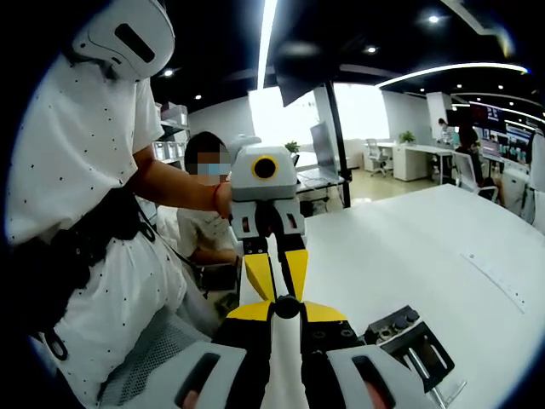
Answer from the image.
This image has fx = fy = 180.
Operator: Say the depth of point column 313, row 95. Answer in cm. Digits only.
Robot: 375.4
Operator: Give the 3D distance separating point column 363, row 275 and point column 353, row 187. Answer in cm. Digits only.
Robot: 311.9
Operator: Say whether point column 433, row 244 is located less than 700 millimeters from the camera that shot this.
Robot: yes
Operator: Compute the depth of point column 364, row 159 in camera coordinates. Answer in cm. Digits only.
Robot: 419.4
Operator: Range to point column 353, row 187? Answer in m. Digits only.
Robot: 3.172
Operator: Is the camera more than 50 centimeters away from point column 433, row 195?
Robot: yes
